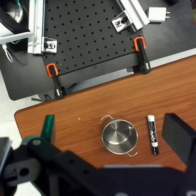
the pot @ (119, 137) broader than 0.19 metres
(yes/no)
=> No.
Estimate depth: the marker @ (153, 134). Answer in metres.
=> 0.61 metres.
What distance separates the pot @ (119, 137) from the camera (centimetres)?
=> 62 centimetres.
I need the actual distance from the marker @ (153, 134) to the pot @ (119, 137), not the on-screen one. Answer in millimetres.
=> 100 millimetres.
